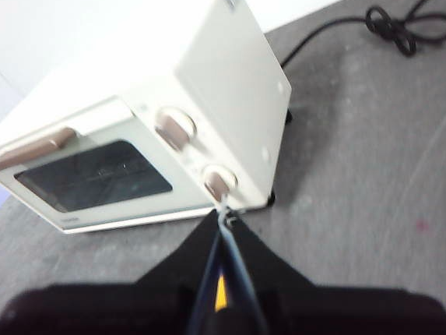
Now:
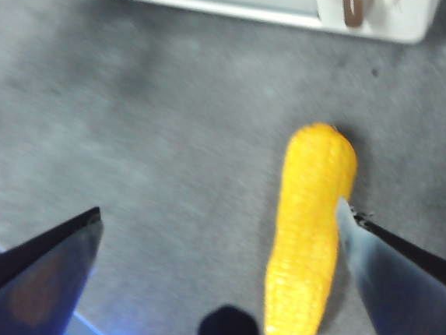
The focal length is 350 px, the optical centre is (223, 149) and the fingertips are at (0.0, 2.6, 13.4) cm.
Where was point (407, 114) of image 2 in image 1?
[280, 249]
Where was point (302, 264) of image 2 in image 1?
out of view
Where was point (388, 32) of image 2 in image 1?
[248, 202]
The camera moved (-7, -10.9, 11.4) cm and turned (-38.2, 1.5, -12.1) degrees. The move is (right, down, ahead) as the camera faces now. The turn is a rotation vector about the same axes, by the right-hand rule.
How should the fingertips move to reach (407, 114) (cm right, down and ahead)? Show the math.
Same point in image 1: (280, 249)
Lens distortion: small
With the camera's turn undone = (280, 249) rotated by (38.2, -1.5, 12.1) degrees = (275, 17)
Shift in x = 275 - 407 = -132 px
Pixels from centre = 275 - 223 = 52 px
Depth = (focal length × move right - pixels from centre × move ahead) / shift = (350 × (-7) - 52 × 11.4) / (-132) = (-2450 - 592.8) / (-132) = -3042.8 / (-132) = 23.1 cm
Right of the camera = (x - centre x) × depth / focal length = (407 - 223) × 23.1 / 350 = 12.1 cm
Down from the camera = (y - centre y) × depth / focal length = (114 - 149) × 23.1 / 350 = -2.3 cm
From the fingertips = (right, down, depth) - fingertips = (12.1, -2.3, 23.1) - (0.0, 2.6, 13.4) = (12.1, -4.9, 9.7) cm
Is that point where the fingertips would close? no
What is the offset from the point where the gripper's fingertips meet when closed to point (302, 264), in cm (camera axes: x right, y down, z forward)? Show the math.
Same point in image 1: out of view, so can't triangulate
Depth ≈ 19.9 cm
Right of the camera = (x - centre x) × depth / focal length = (302 - 223) × 19.9 / 350 = 4.5 cm
Down from the camera = (y - centre y) × depth / focal length = (264 - 149) × 19.9 / 350 = 6.5 cm
From the fingertips = (right, down, depth) - fingertips = (4.5, 6.5, 19.9) - (0.0, 2.6, 13.4) = (4.5, 3.9, 6.5) cm
Is that point where the fingertips would close? no
